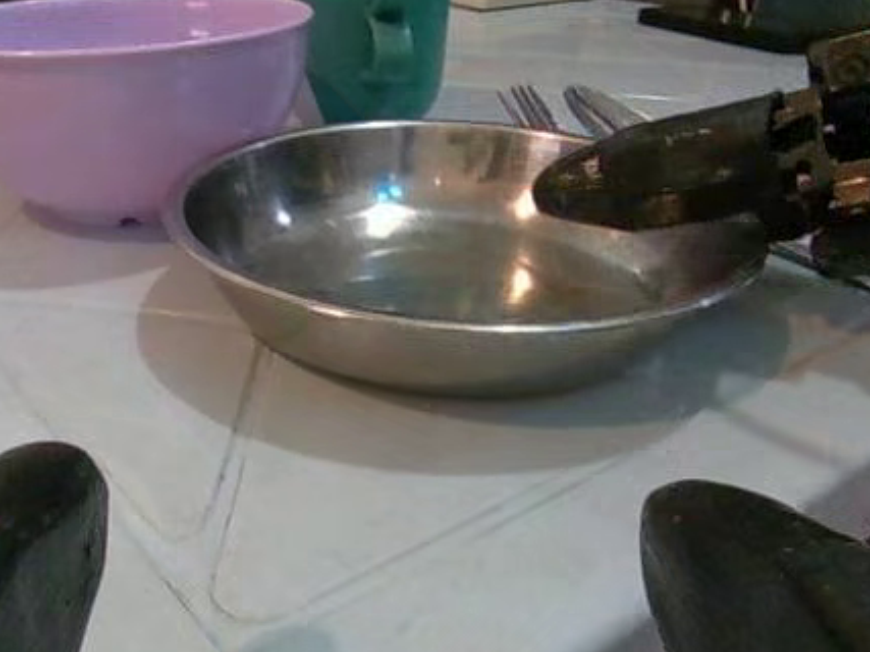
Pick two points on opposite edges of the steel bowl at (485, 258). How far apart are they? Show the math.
Real size: about 14.0 cm
Opposite edges: (198, 258), (763, 258)
Size in pixels = 763 - 198 = 565 px
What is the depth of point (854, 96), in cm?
19.6
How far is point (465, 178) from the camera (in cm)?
29.1
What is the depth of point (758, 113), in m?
0.21
